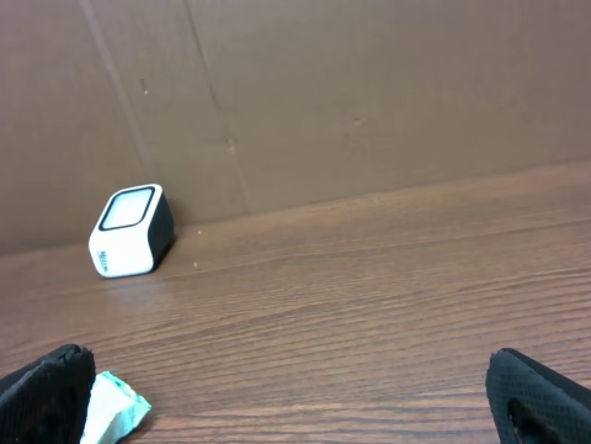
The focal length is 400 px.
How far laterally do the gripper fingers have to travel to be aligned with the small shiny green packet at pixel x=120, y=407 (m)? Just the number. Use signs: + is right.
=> -0.137
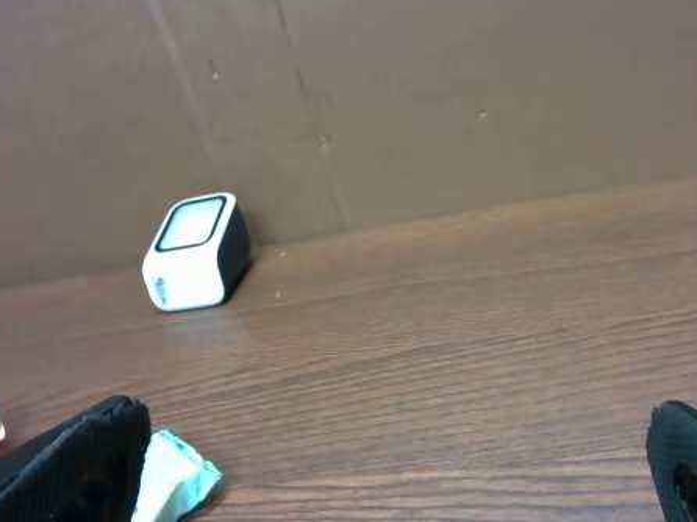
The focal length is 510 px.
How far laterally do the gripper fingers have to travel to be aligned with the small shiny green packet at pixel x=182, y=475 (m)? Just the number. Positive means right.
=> -0.137
